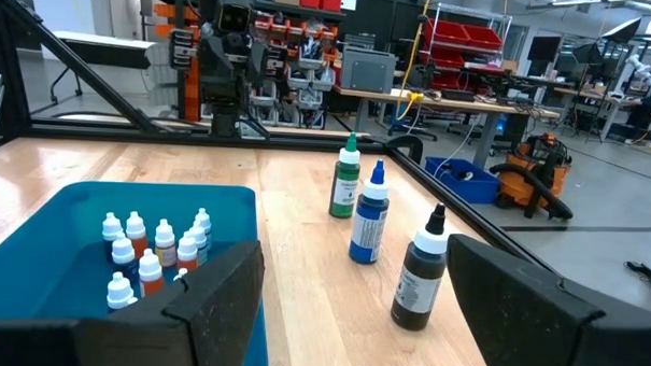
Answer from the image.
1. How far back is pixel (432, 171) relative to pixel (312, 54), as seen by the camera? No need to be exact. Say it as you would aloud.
Sixty-five centimetres
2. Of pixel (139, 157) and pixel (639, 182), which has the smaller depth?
Pixel (139, 157)
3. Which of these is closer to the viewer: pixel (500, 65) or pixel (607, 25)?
Pixel (500, 65)
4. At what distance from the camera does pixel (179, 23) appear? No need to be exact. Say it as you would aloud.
Two hundred twenty-three centimetres
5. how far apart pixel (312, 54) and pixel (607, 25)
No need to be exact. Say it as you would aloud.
Four hundred sixty-two centimetres
